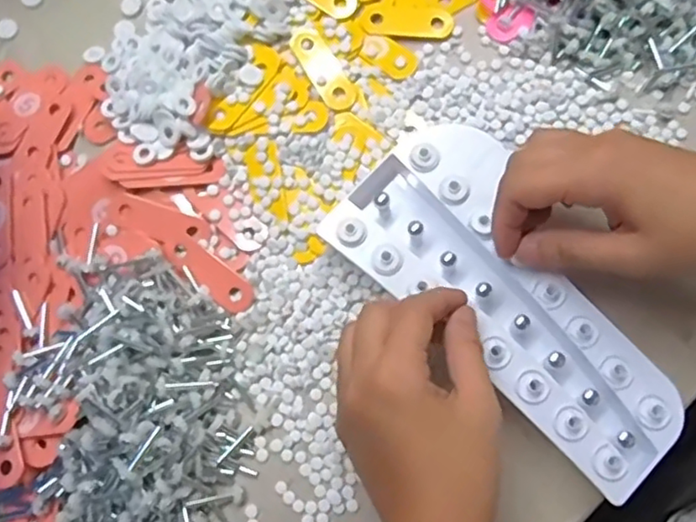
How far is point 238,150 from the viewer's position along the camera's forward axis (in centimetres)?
41.9

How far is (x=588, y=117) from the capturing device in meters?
0.416

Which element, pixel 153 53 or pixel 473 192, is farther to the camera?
pixel 153 53

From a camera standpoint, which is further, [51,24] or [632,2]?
[51,24]

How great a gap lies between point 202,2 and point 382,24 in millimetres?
125

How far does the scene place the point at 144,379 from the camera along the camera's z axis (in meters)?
0.369

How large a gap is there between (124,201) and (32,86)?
0.384 ft

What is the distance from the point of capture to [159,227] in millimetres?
411

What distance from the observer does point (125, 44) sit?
0.449 metres

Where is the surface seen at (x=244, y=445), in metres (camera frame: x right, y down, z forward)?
(-0.063, 0.113, 0.380)

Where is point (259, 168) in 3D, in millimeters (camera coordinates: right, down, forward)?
(-58, -61, 413)

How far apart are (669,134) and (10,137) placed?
44.5 cm

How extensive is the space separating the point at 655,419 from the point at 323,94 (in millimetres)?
285

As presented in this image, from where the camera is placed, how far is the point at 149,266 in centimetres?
39.5

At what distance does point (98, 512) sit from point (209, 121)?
0.252 meters

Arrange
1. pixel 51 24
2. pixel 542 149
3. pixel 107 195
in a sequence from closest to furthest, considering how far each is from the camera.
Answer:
pixel 542 149 → pixel 107 195 → pixel 51 24

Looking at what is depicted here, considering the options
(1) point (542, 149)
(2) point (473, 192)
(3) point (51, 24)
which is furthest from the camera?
(3) point (51, 24)

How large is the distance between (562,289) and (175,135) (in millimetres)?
263

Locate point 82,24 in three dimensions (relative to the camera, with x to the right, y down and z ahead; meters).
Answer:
(-0.196, -0.174, 0.465)

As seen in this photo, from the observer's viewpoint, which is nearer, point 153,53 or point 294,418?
point 294,418

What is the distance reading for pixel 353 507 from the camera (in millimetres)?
367

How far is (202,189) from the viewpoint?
0.416m

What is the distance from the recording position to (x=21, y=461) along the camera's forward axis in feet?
1.218
